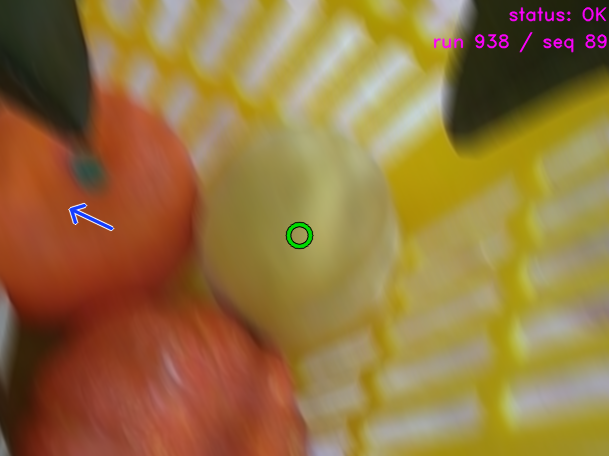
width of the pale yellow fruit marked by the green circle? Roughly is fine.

Around 63 mm.

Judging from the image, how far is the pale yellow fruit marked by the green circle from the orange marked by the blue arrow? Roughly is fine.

Around 62 mm.

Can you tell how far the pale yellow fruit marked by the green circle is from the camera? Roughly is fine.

Around 178 mm.

